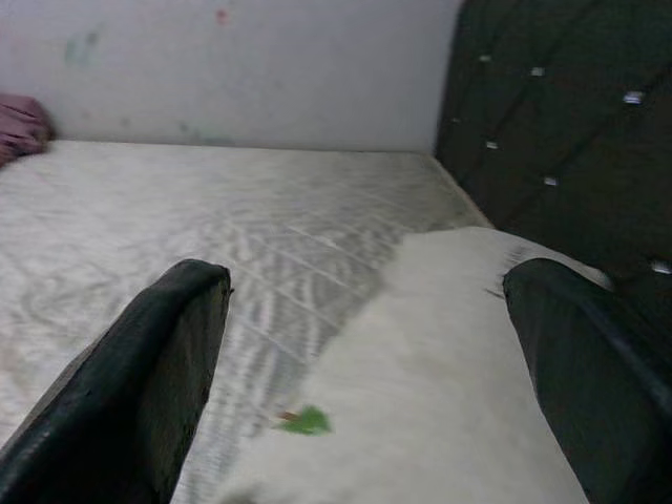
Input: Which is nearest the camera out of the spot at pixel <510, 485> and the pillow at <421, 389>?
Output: spot at pixel <510, 485>
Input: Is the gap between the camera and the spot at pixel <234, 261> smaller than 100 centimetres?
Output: Yes.
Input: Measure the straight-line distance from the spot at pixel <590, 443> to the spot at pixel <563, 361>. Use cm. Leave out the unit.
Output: 1.4
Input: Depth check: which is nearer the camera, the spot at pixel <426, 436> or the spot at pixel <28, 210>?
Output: spot at pixel <426, 436>
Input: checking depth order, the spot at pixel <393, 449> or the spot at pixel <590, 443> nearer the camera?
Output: spot at pixel <590, 443>
